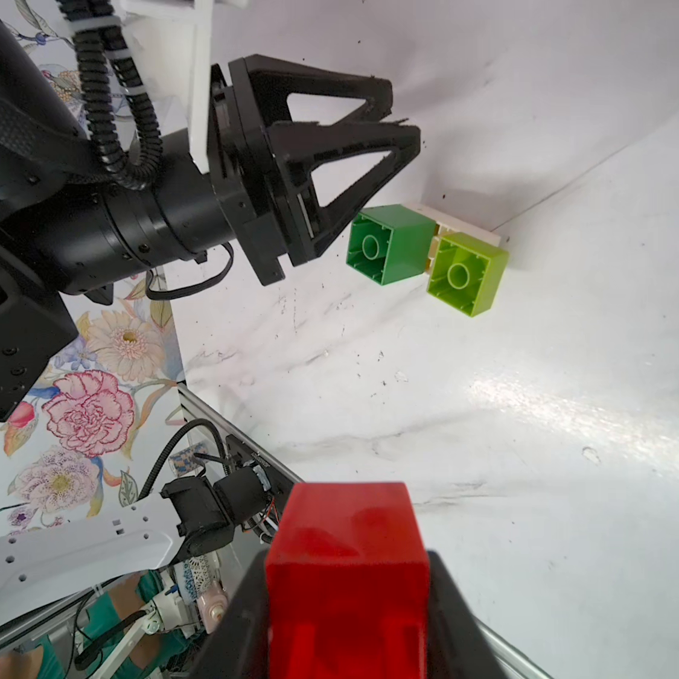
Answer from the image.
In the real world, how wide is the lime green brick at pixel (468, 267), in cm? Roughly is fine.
4 cm
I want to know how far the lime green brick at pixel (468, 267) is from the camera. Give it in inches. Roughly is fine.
8 in
